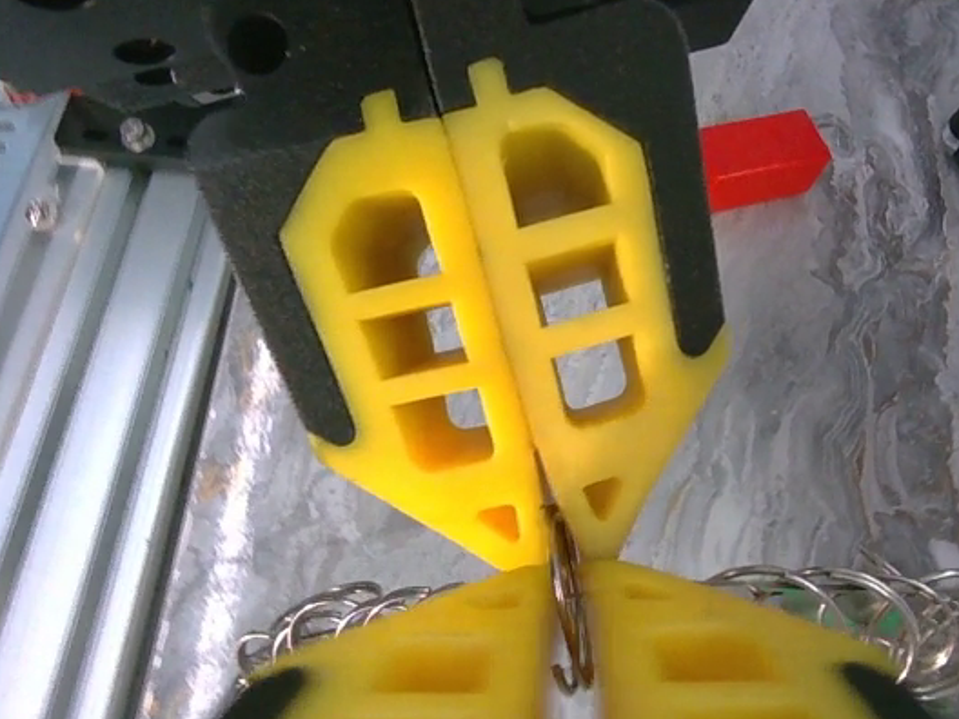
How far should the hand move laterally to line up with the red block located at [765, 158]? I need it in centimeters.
8.8 cm to the right

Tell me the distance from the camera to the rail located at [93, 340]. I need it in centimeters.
27.7 cm

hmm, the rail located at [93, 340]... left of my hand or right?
Left

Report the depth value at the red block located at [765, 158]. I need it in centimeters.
31.5 cm

